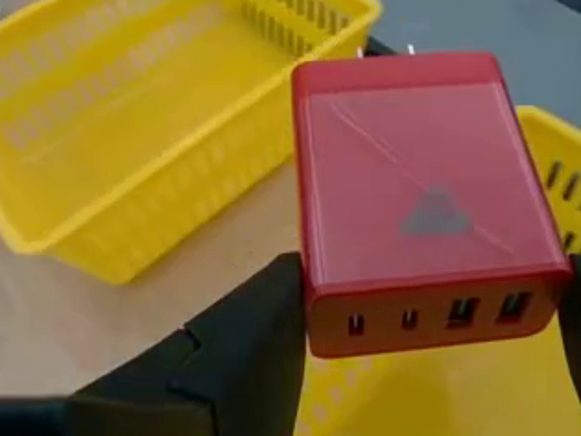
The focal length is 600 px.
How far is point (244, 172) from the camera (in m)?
0.237
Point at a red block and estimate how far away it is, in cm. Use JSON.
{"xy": [438, 270], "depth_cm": 9.9}
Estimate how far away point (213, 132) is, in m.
0.201
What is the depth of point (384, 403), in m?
0.197
